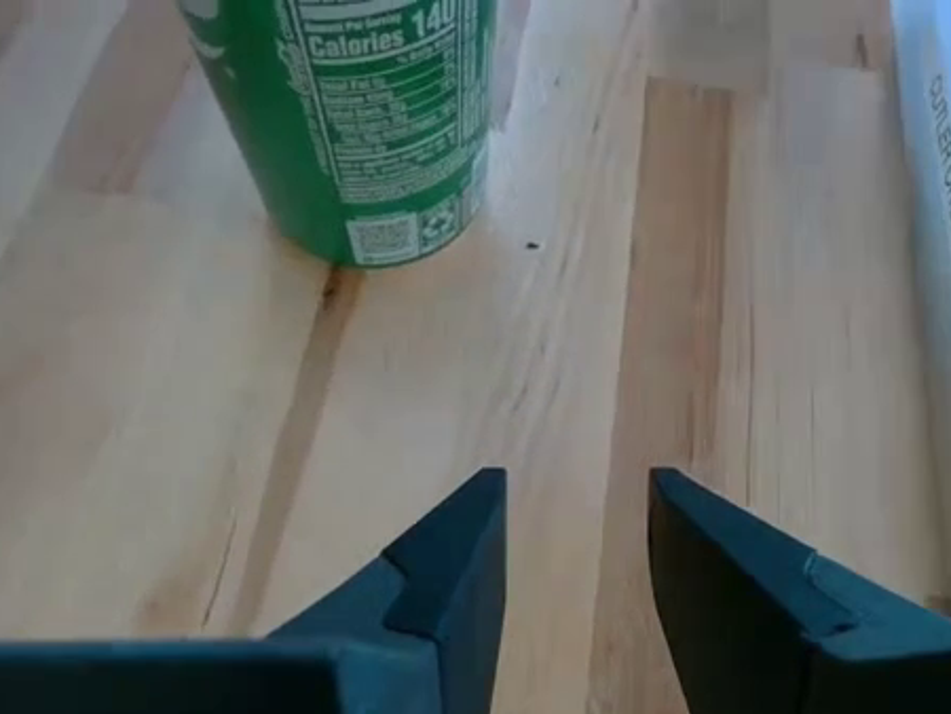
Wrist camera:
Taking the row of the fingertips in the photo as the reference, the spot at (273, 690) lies below it.
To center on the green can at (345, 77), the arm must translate left.
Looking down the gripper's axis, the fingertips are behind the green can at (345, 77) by 4.0 centimeters.
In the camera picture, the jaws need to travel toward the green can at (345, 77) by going up.
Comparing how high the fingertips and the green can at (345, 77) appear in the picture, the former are lower.
